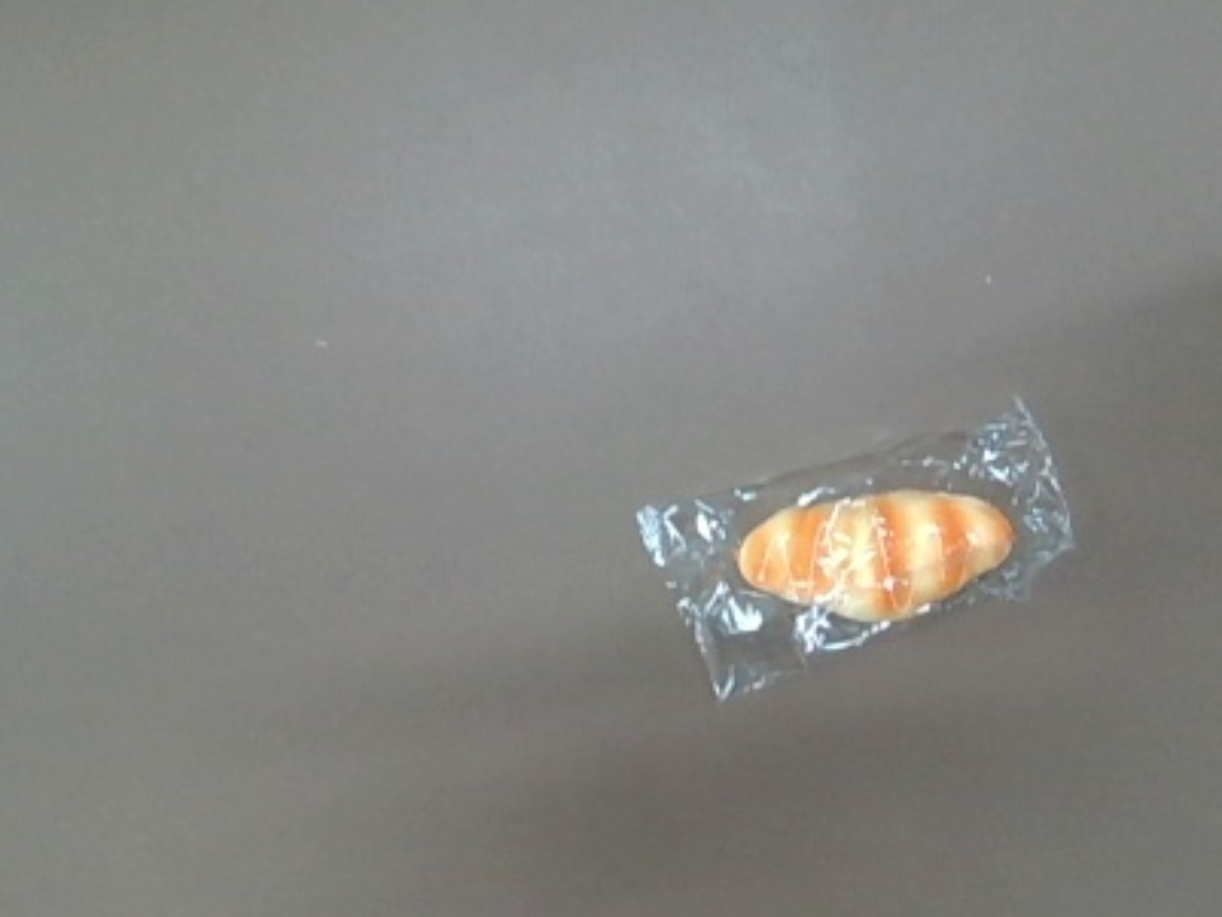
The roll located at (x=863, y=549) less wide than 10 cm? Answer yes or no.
yes

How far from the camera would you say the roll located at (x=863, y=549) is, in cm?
It's roughly 60.0 cm from the lens.

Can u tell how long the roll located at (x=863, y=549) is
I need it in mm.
Somewhere around 137 mm.

